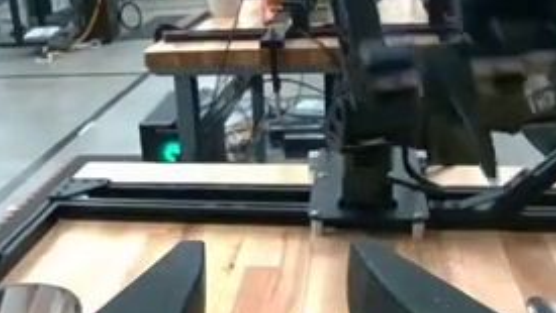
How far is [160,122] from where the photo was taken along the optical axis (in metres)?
2.39

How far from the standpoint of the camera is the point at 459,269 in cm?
64.6

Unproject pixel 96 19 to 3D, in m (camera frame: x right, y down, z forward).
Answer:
(-1.552, -1.168, 5.461)

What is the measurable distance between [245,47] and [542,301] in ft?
4.16

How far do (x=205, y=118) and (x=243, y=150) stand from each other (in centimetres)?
48.2

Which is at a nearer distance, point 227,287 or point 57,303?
point 57,303

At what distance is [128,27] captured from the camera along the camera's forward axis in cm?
564.4

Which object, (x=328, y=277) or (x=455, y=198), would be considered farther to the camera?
(x=455, y=198)

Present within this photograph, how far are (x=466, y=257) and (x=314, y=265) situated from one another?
0.15 meters

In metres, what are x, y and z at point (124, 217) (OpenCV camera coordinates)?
(-0.186, 0.073, 0.778)

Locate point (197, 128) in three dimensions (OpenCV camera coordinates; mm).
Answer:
(-259, -89, 2057)

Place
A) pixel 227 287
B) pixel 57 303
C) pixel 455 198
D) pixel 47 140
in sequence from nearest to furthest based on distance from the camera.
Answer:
pixel 57 303 → pixel 227 287 → pixel 455 198 → pixel 47 140

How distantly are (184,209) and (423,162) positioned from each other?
11.61 inches

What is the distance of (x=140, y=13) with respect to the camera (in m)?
5.61

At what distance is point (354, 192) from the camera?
2.419 feet

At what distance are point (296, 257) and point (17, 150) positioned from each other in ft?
10.23

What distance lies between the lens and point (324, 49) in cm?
161.3

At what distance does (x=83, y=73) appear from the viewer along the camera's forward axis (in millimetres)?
4956

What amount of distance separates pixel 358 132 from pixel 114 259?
29.5cm

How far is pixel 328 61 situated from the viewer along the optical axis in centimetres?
164.2

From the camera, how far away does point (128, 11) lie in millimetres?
5618

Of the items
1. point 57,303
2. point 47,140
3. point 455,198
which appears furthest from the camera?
point 47,140

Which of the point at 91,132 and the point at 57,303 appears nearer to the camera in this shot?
the point at 57,303
